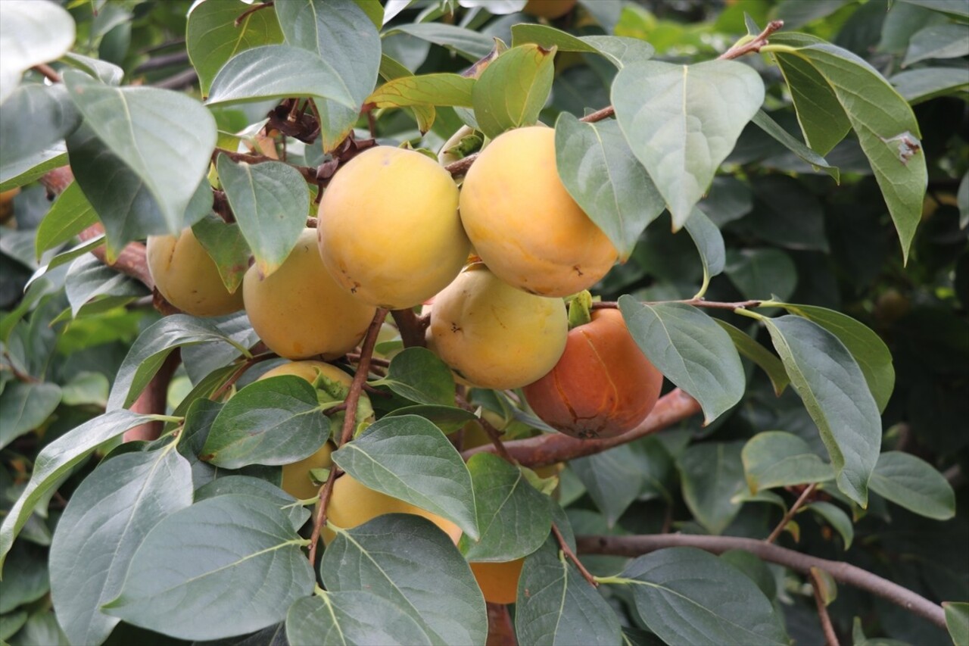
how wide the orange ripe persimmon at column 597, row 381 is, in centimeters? 5.9 centimetres
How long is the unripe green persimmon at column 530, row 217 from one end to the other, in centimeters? 6.8 centimetres
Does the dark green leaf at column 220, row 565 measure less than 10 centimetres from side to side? yes
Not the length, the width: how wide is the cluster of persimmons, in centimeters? 24.2 centimetres
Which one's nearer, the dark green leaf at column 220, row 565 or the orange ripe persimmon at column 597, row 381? the dark green leaf
